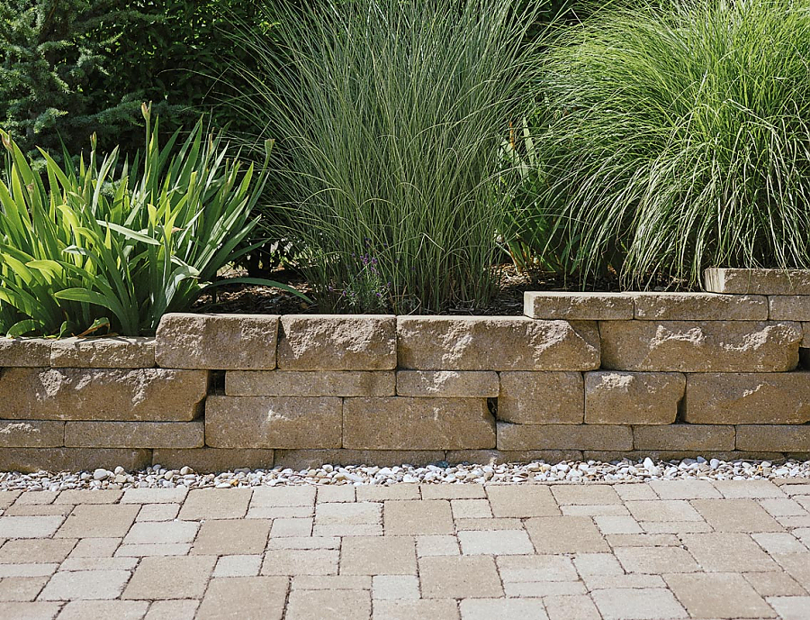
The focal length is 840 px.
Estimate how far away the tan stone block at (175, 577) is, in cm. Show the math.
Edge pixels: (123, 597), (216, 558)
Actual span ≈ 26.7 cm
Apparent span = sqrt((216 - 123)^2 + (597 - 558)^2) = 101 px
Distance = focal length * actual span / apparent span = 840 * 26.7 / 101 = 222.1 cm
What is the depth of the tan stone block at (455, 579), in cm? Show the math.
Edge pixels: (419, 579), (499, 577)
Actual span ≈ 21.2 cm
Apparent span = sqrt((499 - 419)^2 + (579 - 577)^2) = 80 px
Distance = focal length * actual span / apparent span = 840 * 21.2 / 80 = 222.6 cm
